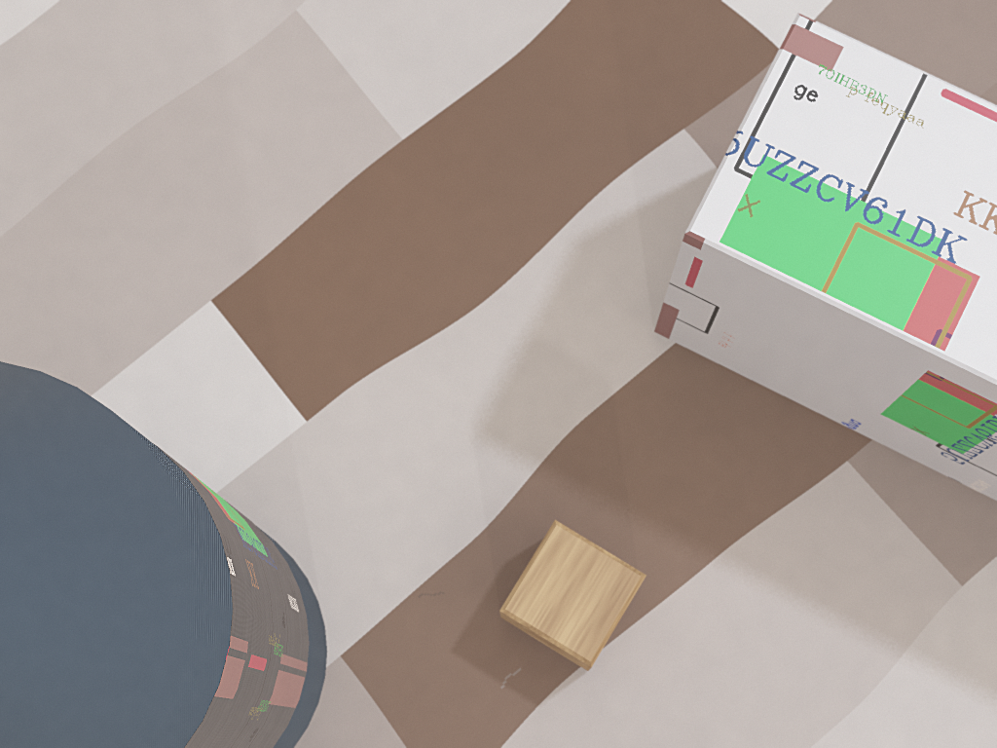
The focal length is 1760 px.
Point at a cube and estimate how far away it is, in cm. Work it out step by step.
Location: (572, 595)
Opposite edges: (542, 643), (600, 547)
Apparent size = √((600 − 542)² + (643 − 547)²) = 112 px
Real size ≈ 2.7 cm
Distance = focal length × real size ÷ apparent size = 1760 × 2.7 ÷ 112 = 42.4 cm
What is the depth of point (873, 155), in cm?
38.0
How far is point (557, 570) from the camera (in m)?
0.431
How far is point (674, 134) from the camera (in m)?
0.481
